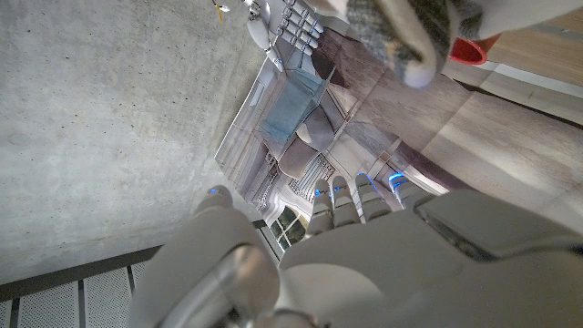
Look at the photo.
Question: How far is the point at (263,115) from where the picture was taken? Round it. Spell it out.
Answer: forty-two inches

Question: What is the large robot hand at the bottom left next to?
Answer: A plain grey wall

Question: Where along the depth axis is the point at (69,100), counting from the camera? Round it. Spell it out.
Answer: twenty-eight inches

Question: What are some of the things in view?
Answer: Robot hands, a grey wall, a red object and some cloth

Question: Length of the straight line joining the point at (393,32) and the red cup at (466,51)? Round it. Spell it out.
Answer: thirteen inches

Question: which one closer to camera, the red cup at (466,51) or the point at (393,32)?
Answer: the point at (393,32)

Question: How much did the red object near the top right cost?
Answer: Can't tell from the photo

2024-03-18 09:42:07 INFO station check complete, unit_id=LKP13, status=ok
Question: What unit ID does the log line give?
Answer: The log line gives the unit ID as LKP13.

